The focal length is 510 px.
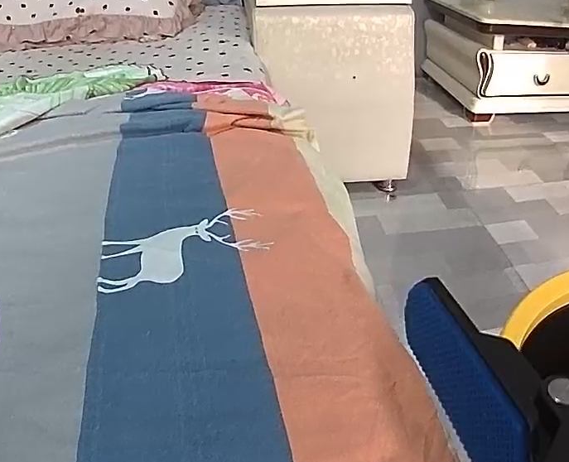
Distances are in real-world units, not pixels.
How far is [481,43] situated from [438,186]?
0.783 m

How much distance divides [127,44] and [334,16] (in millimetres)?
687

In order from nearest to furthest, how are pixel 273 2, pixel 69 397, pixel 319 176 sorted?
1. pixel 69 397
2. pixel 319 176
3. pixel 273 2

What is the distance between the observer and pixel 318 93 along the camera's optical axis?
1.350 metres

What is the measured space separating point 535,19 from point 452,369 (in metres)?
2.230

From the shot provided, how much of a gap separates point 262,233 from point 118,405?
0.226 metres

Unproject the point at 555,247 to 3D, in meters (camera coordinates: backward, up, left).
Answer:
(-1.300, -0.076, -0.769)

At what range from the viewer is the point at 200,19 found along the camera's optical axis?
165.0 centimetres

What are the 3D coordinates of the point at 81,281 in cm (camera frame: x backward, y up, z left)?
(-43.8, -5.0, 18.2)

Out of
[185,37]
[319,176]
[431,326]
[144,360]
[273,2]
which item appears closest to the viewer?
[431,326]

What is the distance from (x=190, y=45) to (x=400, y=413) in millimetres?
1251

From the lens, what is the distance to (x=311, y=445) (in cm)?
29.8

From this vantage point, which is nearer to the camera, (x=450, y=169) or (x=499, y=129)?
(x=450, y=169)

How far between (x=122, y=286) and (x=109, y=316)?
39 millimetres

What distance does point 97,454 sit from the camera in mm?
283

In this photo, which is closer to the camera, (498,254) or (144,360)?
(144,360)

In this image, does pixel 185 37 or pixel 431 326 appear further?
pixel 185 37

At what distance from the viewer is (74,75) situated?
1189 mm

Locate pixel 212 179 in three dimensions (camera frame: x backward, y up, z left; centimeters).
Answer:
(-58.0, 5.9, 8.3)

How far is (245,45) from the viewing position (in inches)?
50.67

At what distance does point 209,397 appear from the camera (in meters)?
0.328

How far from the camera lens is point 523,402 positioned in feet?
0.249

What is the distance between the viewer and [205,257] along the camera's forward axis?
453mm
